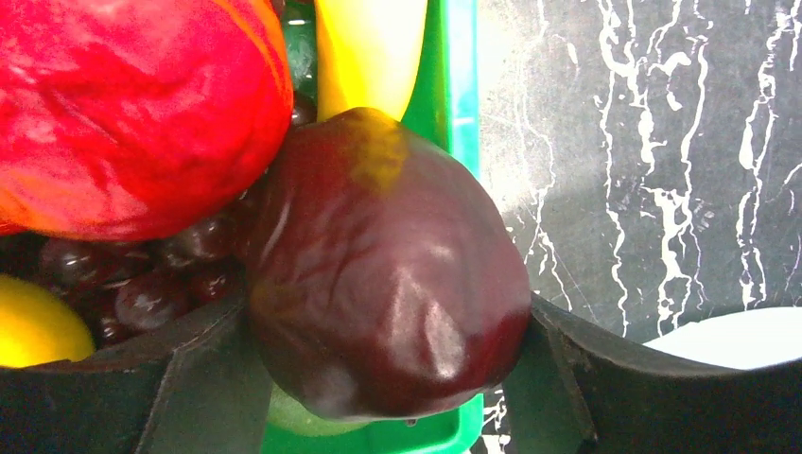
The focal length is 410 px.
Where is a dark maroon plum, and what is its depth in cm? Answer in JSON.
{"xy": [388, 274], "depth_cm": 8.6}
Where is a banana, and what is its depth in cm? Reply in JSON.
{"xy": [364, 52], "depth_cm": 11.9}
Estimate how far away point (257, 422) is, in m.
0.113
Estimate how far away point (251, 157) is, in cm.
9.3
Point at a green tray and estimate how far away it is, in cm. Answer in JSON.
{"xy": [454, 85], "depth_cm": 13.4}
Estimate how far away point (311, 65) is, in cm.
16.9
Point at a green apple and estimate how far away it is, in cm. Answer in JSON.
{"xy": [293, 421], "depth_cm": 16.1}
